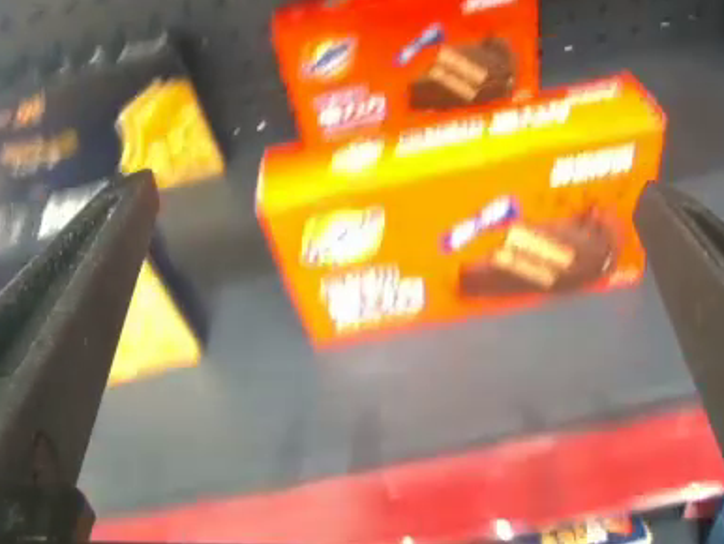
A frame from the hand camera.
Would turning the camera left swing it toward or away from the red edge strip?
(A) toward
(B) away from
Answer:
(B)
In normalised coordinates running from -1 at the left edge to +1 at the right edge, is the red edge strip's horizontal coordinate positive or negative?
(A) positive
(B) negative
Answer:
(A)
